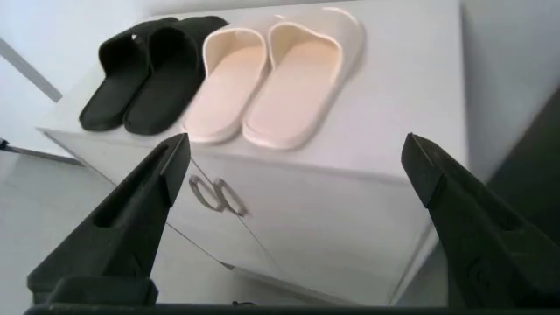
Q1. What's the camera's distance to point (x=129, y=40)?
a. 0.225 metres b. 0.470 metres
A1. b.

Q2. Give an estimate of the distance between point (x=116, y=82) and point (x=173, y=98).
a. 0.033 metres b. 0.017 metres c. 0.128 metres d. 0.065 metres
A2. c.

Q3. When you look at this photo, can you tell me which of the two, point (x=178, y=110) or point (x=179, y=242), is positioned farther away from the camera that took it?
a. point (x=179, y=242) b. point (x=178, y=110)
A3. a.

